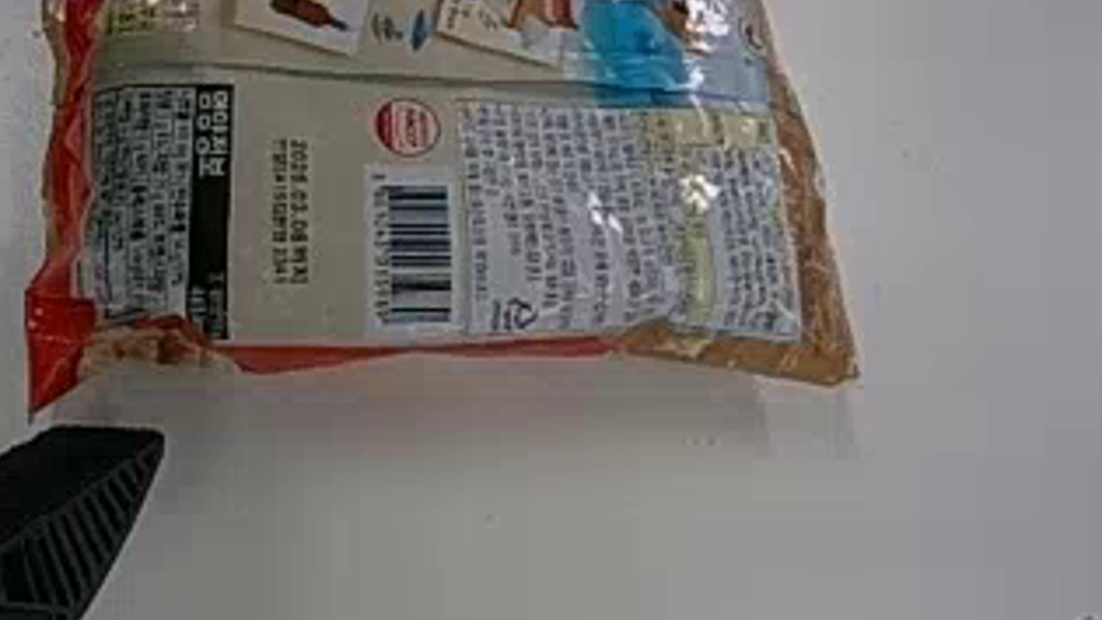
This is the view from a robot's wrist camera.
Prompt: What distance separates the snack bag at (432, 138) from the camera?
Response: 183 millimetres

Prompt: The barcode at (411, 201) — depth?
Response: 176 millimetres

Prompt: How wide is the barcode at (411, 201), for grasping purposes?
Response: 18 millimetres

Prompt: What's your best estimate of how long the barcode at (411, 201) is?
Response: 35 millimetres

